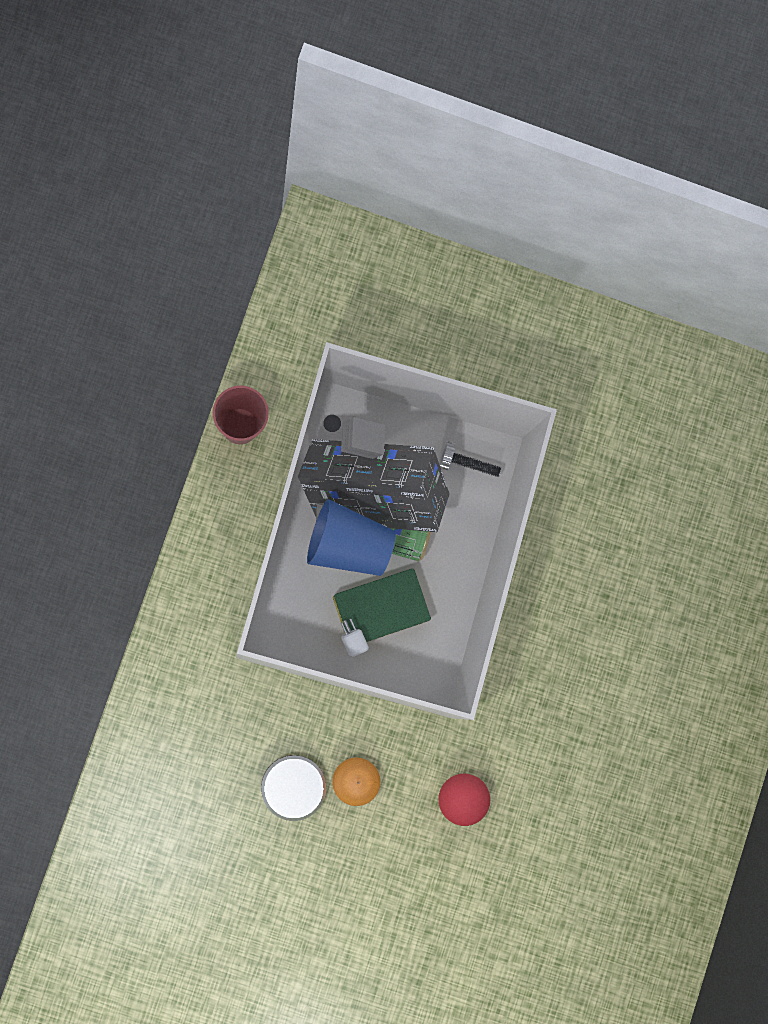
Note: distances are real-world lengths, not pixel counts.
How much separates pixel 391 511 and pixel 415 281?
14.31 inches

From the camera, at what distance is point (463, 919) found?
233.7 cm

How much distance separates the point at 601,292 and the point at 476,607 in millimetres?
472

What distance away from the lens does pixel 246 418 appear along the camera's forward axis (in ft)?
7.806

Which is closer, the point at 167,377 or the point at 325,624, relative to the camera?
the point at 325,624

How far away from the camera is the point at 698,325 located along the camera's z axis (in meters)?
2.438

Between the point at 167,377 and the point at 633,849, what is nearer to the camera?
the point at 633,849

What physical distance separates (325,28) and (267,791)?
1631mm

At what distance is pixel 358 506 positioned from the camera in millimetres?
2262

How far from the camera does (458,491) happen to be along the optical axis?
2.395 metres

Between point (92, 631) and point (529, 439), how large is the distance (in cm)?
113.3

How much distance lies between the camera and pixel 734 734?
2396 millimetres

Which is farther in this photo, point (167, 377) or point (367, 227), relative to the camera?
point (167, 377)

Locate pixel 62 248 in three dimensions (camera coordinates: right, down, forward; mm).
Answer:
(-590, -483, 3224)

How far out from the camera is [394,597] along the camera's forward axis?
2.332 m

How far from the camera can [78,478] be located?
3181 mm

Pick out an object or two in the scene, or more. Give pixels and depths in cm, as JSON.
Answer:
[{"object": "coin", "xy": [332, 423], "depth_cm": 238.8}, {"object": "cup", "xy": [349, 541], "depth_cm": 216.8}]

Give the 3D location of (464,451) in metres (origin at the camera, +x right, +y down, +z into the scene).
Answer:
(0.110, -0.083, 2.402)
